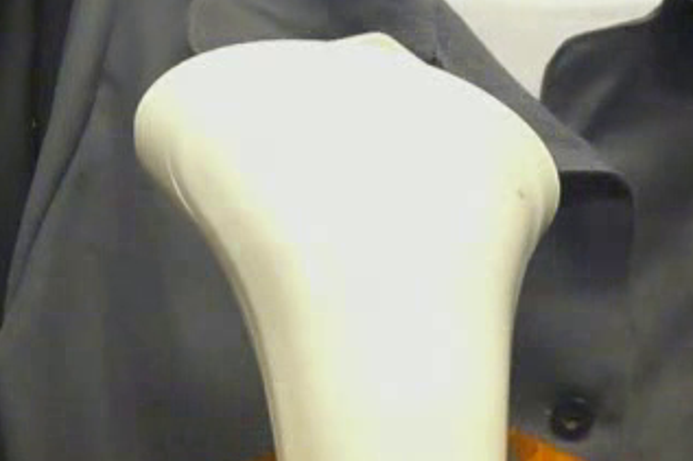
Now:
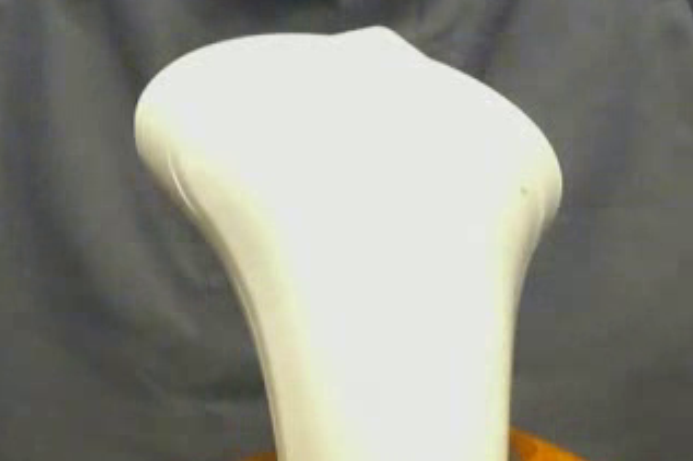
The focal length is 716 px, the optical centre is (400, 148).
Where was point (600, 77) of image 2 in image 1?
out of view
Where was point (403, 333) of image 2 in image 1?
moved
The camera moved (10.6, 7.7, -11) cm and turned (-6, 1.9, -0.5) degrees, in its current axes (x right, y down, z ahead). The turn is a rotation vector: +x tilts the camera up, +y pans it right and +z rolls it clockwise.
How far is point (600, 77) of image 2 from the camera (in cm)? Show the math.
Same point in image 1: out of view, so can't triangulate
Depth ≈ 36.4 cm
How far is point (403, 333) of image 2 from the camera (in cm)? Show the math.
Same point in image 1: it moved, so can't triangulate
Depth ≈ 11.4 cm
